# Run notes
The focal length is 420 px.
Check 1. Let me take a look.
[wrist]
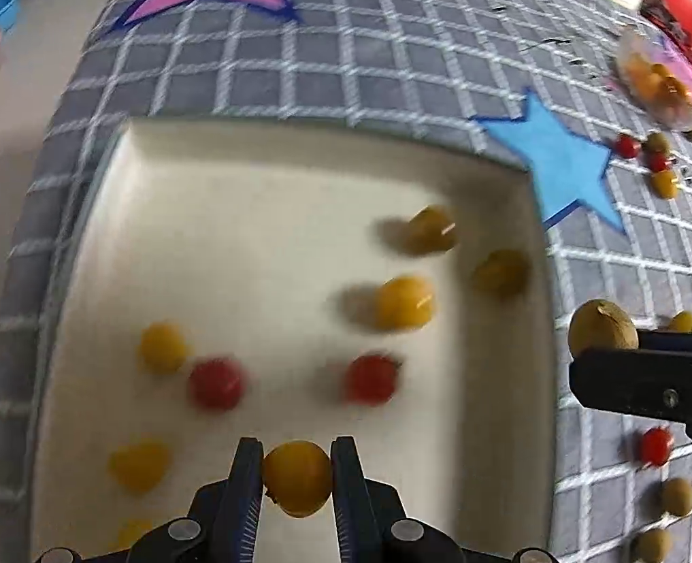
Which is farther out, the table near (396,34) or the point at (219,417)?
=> table near (396,34)
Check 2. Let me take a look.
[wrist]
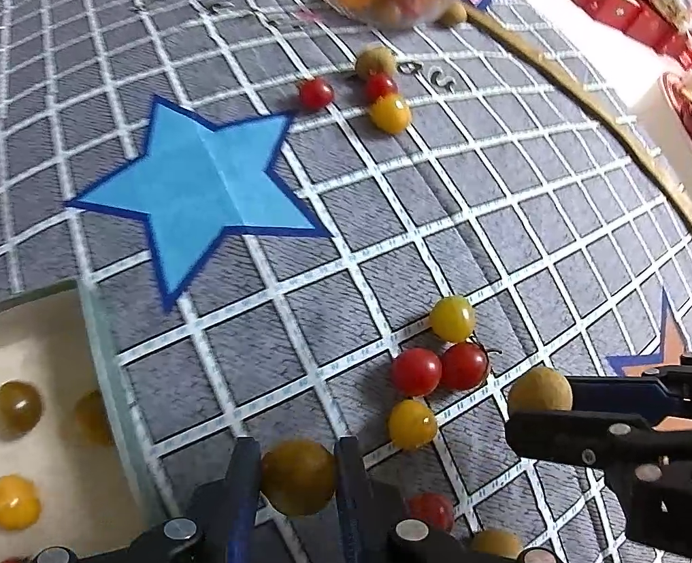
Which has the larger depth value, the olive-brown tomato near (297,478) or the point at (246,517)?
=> olive-brown tomato near (297,478)
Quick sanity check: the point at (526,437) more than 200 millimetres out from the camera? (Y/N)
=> N
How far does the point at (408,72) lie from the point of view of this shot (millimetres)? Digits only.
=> 270
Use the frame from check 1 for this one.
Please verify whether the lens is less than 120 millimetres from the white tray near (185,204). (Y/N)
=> N
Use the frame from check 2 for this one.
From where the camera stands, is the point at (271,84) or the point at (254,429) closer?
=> point at (254,429)
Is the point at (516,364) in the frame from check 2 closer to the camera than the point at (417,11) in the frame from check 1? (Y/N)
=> Y
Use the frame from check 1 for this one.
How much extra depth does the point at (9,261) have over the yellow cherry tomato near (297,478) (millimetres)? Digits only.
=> 71
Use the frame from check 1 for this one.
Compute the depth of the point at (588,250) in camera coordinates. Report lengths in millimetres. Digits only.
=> 233
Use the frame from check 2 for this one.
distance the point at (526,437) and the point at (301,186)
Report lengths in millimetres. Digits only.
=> 157
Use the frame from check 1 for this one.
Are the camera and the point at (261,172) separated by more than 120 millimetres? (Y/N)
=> Y
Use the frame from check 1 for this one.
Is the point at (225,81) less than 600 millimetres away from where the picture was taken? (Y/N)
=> Y
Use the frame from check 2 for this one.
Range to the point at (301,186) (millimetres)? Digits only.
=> 213
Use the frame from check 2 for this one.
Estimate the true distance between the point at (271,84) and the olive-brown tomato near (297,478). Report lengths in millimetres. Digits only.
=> 225
